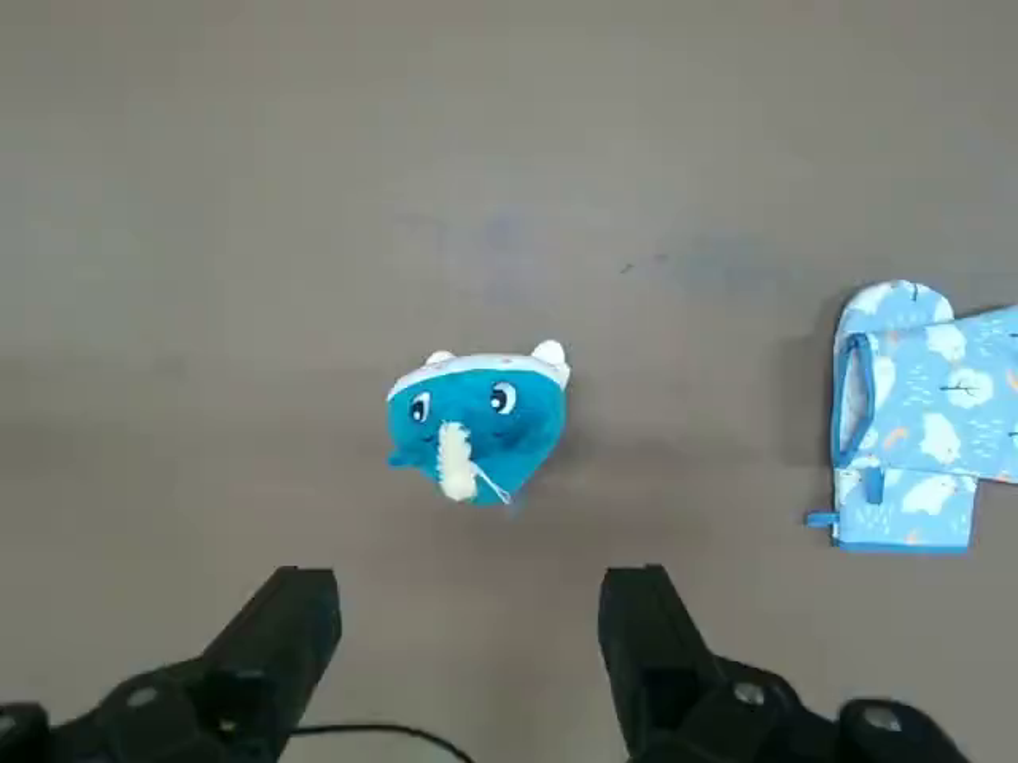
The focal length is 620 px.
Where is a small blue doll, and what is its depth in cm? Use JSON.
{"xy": [473, 420], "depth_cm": 43.8}
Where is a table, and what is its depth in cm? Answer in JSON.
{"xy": [240, 205], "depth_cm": 60.3}
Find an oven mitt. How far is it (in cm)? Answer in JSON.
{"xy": [929, 417], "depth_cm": 56.0}
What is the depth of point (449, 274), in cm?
60.3
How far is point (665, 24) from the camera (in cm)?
56.8
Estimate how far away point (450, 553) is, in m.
0.637
